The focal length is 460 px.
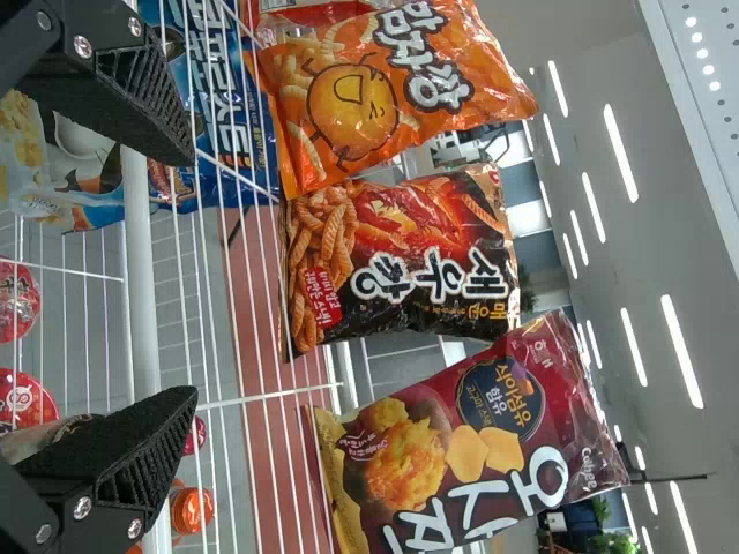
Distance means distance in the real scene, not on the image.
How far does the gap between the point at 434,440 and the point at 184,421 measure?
24.2cm

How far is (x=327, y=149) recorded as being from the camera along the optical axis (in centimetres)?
38.5

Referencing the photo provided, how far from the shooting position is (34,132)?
1.407ft

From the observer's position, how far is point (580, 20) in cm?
199.2

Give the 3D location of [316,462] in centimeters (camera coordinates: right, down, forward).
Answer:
(-4.6, 15.0, 36.1)

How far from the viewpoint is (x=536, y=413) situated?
360 mm

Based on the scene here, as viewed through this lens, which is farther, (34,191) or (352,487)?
(34,191)

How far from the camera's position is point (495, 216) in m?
0.407

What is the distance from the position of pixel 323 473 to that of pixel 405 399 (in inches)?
3.40

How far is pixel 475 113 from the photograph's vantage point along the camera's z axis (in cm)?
38.9

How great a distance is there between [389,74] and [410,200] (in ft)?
0.357

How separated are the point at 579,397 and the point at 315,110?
0.325 metres

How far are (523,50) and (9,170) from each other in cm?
222.4

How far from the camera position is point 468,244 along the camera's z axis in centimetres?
38.8

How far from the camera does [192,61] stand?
445 mm

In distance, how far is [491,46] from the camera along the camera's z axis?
401 millimetres

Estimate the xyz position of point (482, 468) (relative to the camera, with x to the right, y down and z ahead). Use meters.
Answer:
(0.082, 0.148, 0.345)

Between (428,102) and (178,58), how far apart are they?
0.254 metres

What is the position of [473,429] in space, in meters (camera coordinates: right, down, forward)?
(0.077, 0.120, 0.350)
